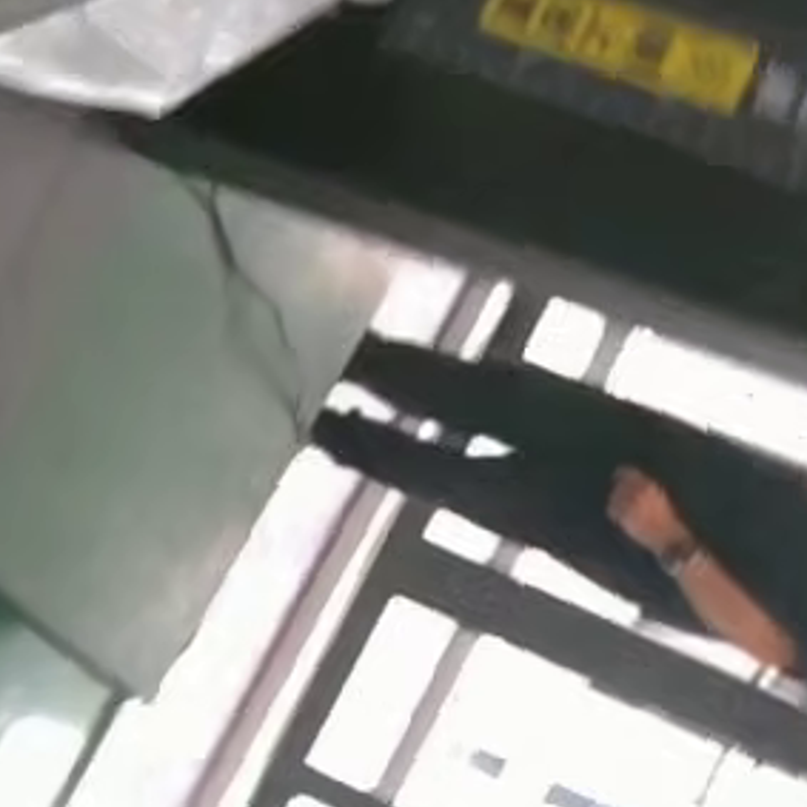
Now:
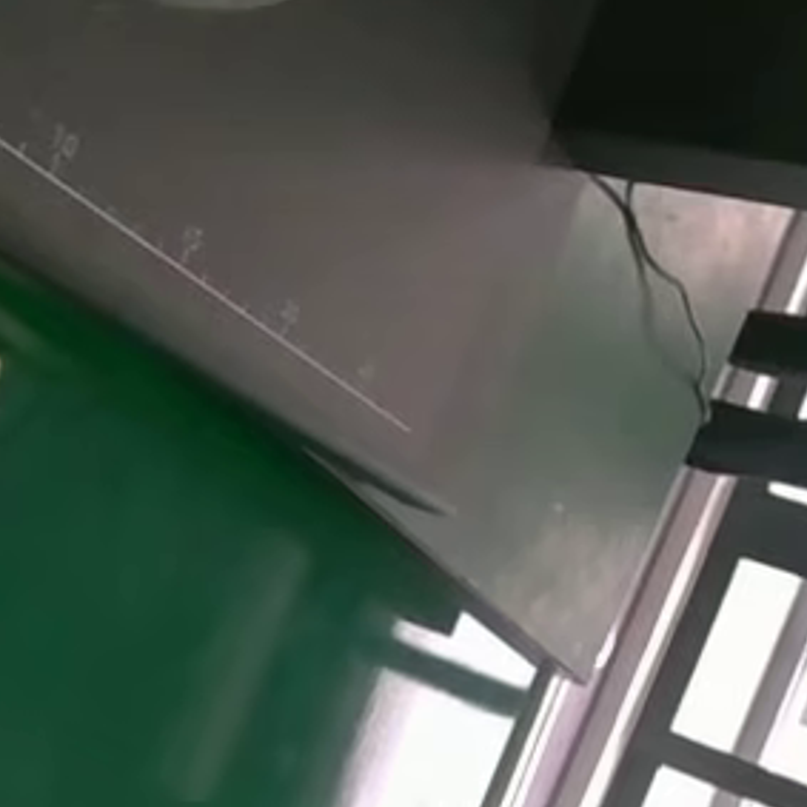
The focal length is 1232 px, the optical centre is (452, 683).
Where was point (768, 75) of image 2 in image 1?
[323, 90]
